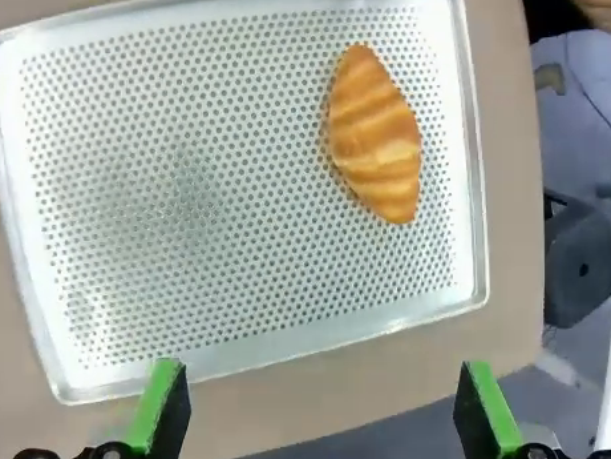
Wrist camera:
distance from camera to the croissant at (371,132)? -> ~347mm
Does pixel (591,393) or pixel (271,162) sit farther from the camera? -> pixel (591,393)
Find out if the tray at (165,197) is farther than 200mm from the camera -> yes
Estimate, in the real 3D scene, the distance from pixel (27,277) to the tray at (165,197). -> ~132mm
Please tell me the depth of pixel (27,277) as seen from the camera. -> ~340mm
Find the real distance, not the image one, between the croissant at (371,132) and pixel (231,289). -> ~166mm
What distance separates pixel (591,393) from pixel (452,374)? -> ~460mm
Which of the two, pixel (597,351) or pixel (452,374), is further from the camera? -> pixel (597,351)
